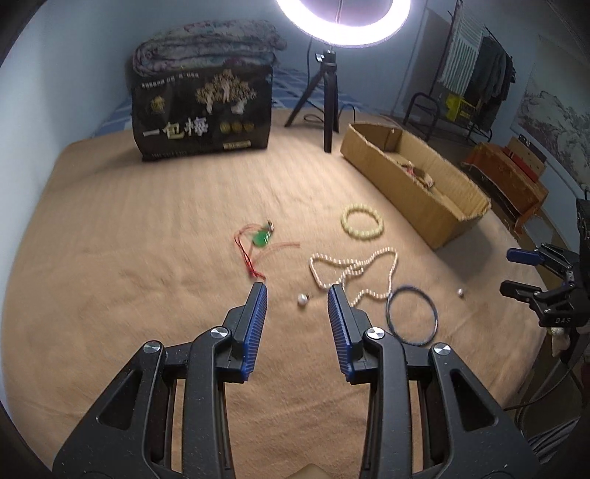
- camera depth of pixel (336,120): 18 inches
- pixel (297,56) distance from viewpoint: 51 inches
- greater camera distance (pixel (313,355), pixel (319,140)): pixel (319,140)
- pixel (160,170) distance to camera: 12 inches
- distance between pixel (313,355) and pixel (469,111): 104 inches
